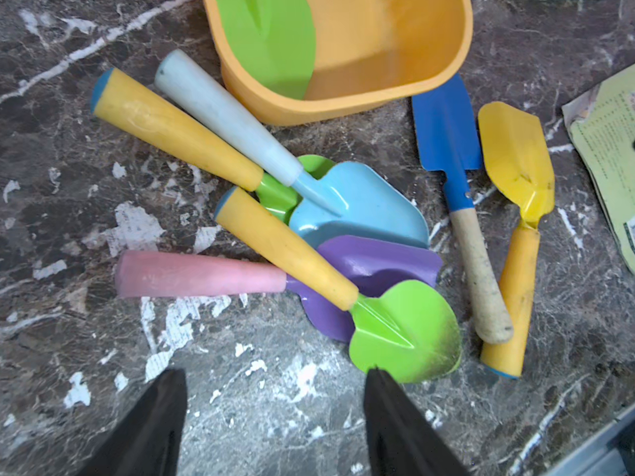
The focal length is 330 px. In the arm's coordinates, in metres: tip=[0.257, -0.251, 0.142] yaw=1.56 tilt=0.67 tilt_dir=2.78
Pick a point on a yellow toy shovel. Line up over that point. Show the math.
Yellow toy shovel: pixel (519, 166)
Spot straight below the gripper: (222, 310)
Offset right in the image ≈ 0.221 m
Offset up in the image ≈ 0.095 m
Image right, in the arm's axes = (cos(yaw), sin(yaw)) = (cos(1.56), sin(1.56)) = (0.011, 1.000)
Image up, in the arm's axes = (-sin(yaw), cos(yaw)) = (-1.000, 0.011)
Move = offset right × image right + offset up × image up = 0.221 × (0.011, 1.000) + 0.095 × (-1.000, 0.011) = (-0.093, 0.222) m
Target = tip + move = (0.257, -0.251) + (-0.093, 0.222) = (0.164, -0.029) m
Length of the move = √((-0.093)² + 0.222²) = 0.241 m
Lined up already (within 0.02 m)? 0.241 ≥ 0.02, so no
